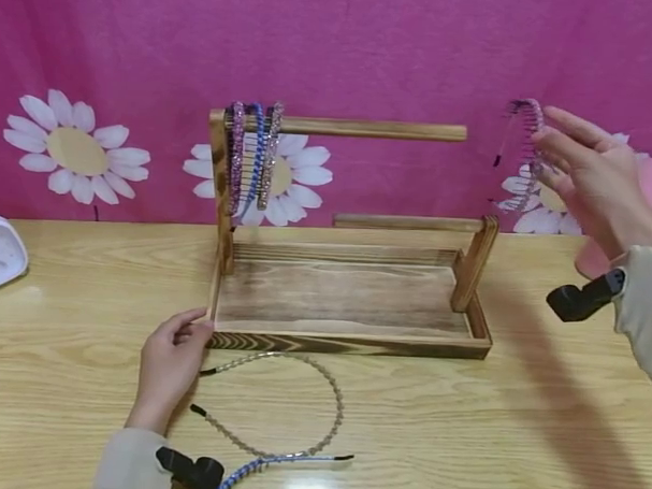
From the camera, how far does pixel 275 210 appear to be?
71.9 cm

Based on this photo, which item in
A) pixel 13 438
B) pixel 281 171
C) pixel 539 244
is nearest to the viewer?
pixel 13 438

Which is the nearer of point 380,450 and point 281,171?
point 380,450

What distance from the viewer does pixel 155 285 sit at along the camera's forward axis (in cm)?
64.1

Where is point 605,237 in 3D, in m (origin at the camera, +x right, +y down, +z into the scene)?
(0.216, -0.007, 0.452)

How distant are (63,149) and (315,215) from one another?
1.102 ft

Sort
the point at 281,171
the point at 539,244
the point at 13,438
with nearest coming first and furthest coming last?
1. the point at 13,438
2. the point at 281,171
3. the point at 539,244

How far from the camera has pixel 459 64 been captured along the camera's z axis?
580 mm

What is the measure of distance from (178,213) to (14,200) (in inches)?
8.85

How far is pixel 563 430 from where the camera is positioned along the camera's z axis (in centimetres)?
55.4

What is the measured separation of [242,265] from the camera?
0.680 m

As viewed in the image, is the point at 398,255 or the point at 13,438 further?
the point at 398,255

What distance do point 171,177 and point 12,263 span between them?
22.6 cm

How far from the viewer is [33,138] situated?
1.991 feet

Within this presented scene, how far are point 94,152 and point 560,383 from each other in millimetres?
588

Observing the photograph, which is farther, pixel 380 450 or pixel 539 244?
pixel 539 244

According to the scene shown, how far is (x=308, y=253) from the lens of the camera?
26.43 inches

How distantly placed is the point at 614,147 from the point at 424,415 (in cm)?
31.9

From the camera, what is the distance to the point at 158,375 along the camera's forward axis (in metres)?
0.484

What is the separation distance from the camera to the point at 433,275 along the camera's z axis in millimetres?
691

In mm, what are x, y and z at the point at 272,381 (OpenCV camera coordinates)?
(-57, 155, 560)

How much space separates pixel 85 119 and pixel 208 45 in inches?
6.90

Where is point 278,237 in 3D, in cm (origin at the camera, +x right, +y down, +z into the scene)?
(-6.4, -1.1, 71.0)
